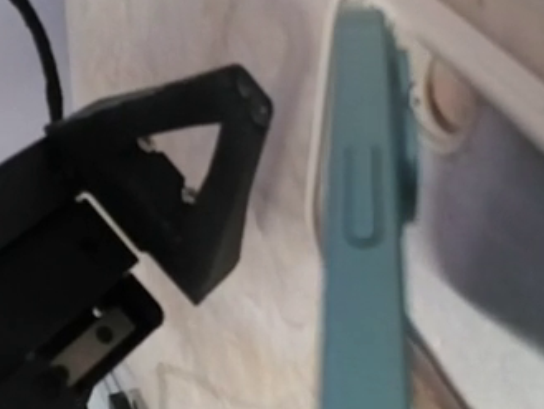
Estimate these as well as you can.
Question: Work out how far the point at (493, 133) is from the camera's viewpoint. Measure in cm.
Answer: The camera is 15.0 centimeters from the point at (493, 133).

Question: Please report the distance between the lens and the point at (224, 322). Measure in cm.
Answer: Maybe 32.5 centimeters.

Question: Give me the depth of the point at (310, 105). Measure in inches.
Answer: Around 8.7 inches.

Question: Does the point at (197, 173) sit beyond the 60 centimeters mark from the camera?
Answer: no

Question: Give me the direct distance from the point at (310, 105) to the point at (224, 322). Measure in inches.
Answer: About 5.1 inches apart.

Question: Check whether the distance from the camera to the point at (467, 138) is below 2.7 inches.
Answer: no

